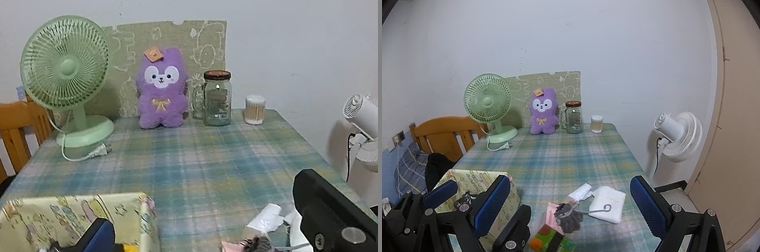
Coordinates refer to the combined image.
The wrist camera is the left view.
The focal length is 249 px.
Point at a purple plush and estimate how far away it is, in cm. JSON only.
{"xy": [163, 91], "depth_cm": 62.1}
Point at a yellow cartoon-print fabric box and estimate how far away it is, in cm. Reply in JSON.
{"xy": [145, 232], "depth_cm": 22.1}
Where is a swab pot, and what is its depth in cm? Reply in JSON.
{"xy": [254, 109], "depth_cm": 66.5}
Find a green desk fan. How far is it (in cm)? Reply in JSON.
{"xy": [64, 70], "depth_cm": 43.4}
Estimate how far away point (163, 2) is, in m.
0.593
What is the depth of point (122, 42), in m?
0.627
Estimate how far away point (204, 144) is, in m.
0.579
